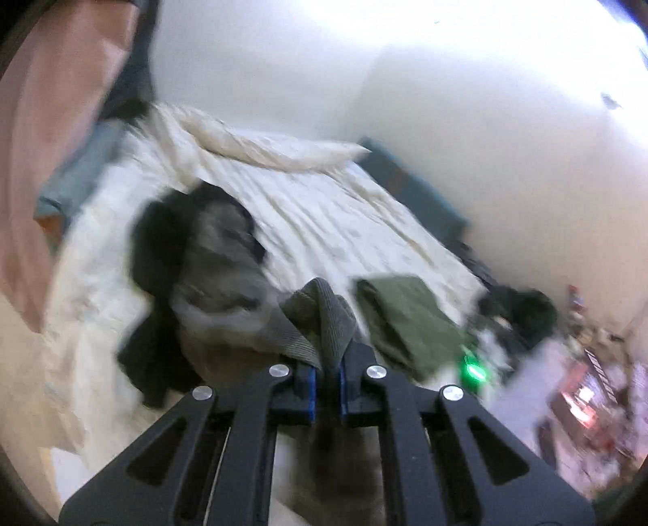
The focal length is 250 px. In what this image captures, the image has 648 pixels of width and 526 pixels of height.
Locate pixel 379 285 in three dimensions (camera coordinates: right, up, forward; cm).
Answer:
(14.7, -6.7, 64.2)

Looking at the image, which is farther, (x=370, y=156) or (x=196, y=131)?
(x=370, y=156)

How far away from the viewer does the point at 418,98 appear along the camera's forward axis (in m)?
1.256

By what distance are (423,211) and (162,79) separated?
1638 millimetres

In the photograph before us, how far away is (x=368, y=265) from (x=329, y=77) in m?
1.414

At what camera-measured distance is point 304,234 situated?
77.4 cm

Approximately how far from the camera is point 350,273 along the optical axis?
72.9 cm

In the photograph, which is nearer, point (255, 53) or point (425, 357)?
point (425, 357)

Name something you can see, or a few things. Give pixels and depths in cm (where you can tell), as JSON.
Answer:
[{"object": "camo pants", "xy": [219, 279]}, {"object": "white wall", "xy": [446, 81], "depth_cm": 108.7}]

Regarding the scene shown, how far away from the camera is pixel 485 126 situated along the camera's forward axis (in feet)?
3.251

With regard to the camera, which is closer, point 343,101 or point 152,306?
point 152,306

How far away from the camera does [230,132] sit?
95.4 centimetres

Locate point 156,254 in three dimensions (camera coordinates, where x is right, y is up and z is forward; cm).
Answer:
(-32.7, 1.0, 40.8)

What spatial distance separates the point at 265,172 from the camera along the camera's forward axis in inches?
38.55

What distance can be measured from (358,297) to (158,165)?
752 mm

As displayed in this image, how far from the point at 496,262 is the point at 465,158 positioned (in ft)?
1.919

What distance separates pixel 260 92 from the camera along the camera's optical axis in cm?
127.3

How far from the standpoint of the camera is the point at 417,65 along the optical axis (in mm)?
1191
